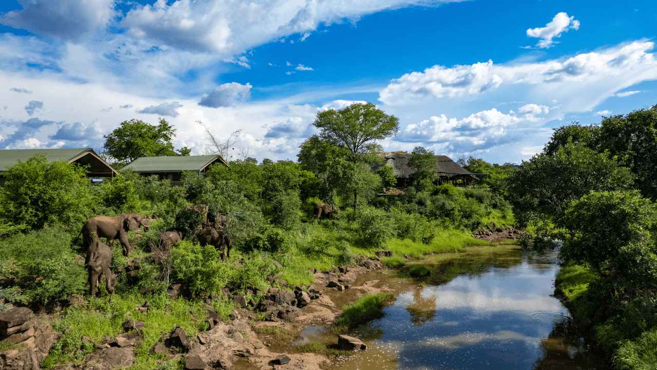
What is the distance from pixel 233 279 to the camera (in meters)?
19.7

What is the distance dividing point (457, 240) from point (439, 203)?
6.43 m

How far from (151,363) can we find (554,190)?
22.2m

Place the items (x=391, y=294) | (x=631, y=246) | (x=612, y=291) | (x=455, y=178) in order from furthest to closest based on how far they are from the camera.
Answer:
1. (x=455, y=178)
2. (x=391, y=294)
3. (x=612, y=291)
4. (x=631, y=246)

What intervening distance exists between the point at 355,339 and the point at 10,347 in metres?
12.6

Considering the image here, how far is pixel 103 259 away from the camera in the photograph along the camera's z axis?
48.9ft

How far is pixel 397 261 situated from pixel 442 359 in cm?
1765

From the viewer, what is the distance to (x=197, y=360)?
12.9 metres

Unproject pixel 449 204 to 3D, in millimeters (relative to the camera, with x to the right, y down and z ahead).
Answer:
(16739, 2654, 46469)

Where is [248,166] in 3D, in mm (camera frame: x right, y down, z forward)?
(-8544, -1938, 35844)

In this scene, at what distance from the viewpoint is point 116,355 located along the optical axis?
12312 mm

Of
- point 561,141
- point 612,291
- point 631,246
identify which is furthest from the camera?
point 561,141

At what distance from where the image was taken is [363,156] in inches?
1939

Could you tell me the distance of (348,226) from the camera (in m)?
35.9

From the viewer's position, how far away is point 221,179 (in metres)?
32.5

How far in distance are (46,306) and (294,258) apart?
16.1 metres

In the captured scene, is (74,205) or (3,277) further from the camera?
(74,205)

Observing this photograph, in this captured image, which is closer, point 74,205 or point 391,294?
point 74,205

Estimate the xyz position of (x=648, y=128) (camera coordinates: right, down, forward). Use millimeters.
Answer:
(21085, -3703, 22203)

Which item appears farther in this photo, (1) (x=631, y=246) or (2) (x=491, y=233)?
(2) (x=491, y=233)

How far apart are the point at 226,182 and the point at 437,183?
40364 mm

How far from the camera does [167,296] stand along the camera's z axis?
54.0 ft

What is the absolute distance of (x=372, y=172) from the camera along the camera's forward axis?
180ft
